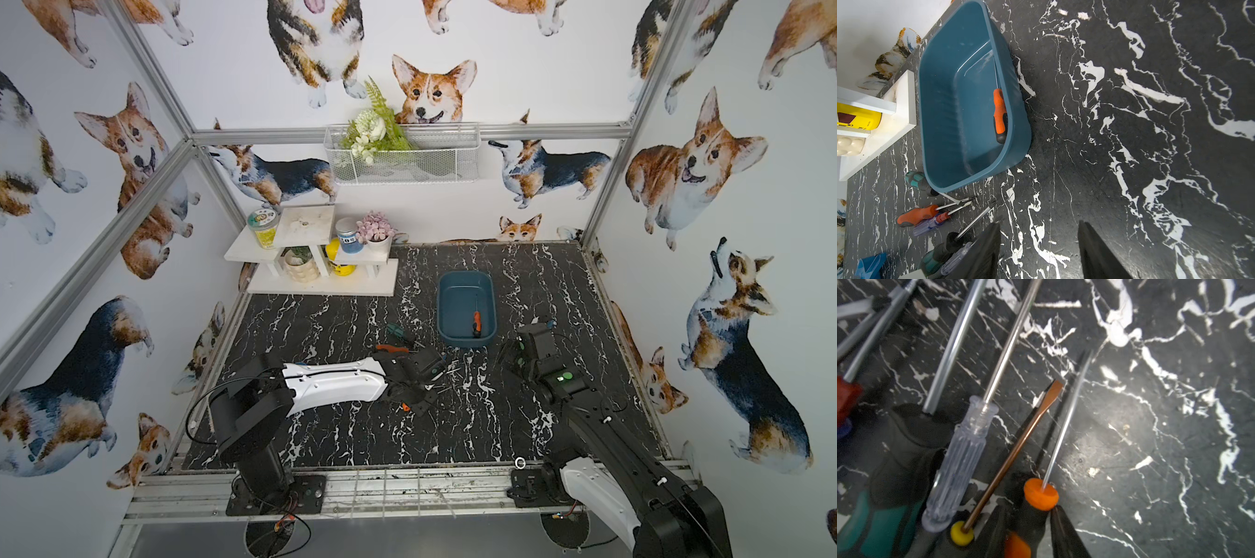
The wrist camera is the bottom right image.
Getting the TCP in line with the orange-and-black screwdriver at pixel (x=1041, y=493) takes 6 millimeters to the right and 16 millimeters up.
